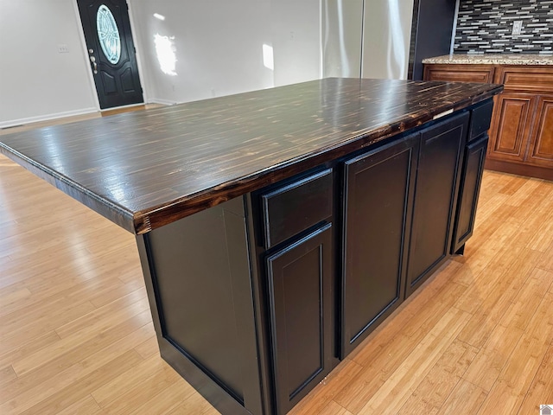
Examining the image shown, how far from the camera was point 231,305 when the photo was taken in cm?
107

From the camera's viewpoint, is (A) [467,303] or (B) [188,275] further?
(A) [467,303]

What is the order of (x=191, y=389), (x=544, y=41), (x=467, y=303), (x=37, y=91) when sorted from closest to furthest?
(x=191, y=389) → (x=467, y=303) → (x=544, y=41) → (x=37, y=91)

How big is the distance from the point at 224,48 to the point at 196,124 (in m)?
4.94

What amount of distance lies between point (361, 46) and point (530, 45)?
1.40 m

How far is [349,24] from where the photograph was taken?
3512 millimetres

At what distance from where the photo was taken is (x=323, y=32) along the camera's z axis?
3684mm

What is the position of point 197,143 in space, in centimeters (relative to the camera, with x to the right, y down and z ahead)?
(-22, -18, 109)

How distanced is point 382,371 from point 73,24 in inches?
283

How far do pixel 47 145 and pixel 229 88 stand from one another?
5.05 m

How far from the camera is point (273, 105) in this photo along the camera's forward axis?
1620 mm

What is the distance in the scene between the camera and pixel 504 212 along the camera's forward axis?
104 inches

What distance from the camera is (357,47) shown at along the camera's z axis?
355 cm

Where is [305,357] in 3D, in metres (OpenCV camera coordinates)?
(0.09, 0.46, 1.19)

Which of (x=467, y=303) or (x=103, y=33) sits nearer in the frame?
(x=467, y=303)

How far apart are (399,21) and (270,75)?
232 centimetres

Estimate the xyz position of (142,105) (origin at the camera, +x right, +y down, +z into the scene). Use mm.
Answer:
(-2603, -1984, 7512)

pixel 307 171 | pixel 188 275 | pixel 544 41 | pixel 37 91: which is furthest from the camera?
pixel 37 91

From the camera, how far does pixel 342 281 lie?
124 centimetres

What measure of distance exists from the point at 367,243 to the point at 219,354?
0.60 m

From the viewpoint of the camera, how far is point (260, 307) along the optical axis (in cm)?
97

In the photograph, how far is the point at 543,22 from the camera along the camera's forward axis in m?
3.16

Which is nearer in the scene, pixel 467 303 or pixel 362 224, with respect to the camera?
pixel 362 224
